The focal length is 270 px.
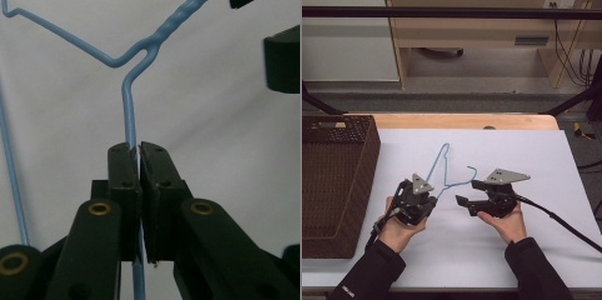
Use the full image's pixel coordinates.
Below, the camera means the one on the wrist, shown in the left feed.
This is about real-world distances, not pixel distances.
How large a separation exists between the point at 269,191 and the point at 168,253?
12.7 centimetres

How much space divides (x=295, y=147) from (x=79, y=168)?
0.150m

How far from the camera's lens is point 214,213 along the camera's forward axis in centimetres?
7.4

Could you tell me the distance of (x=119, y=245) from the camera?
0.063 m

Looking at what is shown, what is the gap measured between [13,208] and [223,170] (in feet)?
0.456

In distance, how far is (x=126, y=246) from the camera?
8.1 centimetres

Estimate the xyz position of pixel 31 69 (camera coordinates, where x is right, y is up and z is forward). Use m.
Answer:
(-0.097, 0.067, 0.212)

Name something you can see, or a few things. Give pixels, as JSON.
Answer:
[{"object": "hanger", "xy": [126, 106]}]

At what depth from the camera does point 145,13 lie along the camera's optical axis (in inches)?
10.08

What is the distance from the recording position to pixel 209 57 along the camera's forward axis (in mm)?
238

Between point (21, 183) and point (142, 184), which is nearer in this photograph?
point (142, 184)

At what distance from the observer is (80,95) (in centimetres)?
20.5

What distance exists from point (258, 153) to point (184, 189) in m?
0.136

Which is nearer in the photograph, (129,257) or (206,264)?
(206,264)

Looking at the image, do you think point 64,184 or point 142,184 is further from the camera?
point 64,184

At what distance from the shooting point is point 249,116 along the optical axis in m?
0.214

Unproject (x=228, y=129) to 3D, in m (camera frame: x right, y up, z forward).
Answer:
(0.055, 0.015, 0.206)

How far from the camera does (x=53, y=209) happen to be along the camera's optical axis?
6.42 inches
